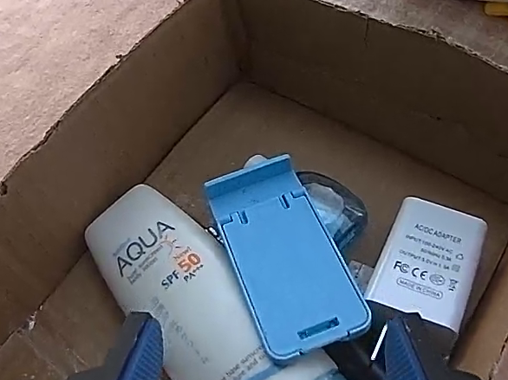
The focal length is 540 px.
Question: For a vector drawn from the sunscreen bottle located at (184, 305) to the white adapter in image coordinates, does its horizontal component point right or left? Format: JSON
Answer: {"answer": "right"}

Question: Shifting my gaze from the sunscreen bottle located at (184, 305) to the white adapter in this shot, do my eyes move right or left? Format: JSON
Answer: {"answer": "right"}

